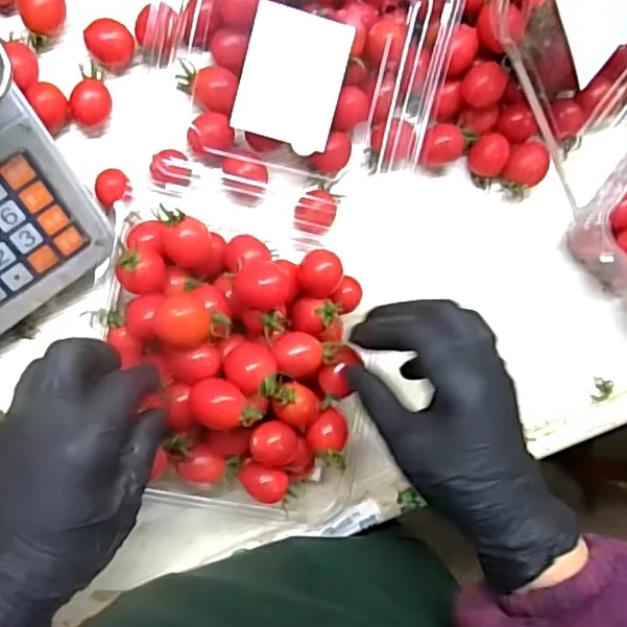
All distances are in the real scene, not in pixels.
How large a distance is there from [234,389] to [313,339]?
0.059 metres

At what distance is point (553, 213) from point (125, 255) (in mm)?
311

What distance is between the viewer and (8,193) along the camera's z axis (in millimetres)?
317

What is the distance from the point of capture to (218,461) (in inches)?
15.04

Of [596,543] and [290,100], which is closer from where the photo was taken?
[596,543]

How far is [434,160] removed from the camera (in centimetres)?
44.7

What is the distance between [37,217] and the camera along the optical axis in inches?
13.09

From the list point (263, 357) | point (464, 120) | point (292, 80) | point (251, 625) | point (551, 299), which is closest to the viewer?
point (251, 625)

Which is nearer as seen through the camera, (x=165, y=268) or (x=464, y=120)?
(x=165, y=268)

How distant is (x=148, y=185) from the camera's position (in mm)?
401

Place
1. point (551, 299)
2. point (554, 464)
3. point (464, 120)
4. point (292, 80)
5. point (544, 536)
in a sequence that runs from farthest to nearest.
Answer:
point (554, 464), point (551, 299), point (464, 120), point (292, 80), point (544, 536)

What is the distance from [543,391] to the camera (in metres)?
0.496

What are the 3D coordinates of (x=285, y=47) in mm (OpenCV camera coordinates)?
(-19, -159, 387)

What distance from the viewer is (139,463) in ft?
0.988

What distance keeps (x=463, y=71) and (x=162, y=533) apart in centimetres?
35.9

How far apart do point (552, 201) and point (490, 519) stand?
0.257 meters

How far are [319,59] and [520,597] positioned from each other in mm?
313

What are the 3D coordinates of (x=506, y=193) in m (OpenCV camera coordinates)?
(0.134, -0.085, 0.479)

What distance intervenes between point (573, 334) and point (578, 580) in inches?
8.92

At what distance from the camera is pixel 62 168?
0.332 meters

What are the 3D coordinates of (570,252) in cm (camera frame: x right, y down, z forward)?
(18.1, -4.3, 49.1)

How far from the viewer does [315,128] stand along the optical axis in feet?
1.302

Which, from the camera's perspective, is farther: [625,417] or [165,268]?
[625,417]
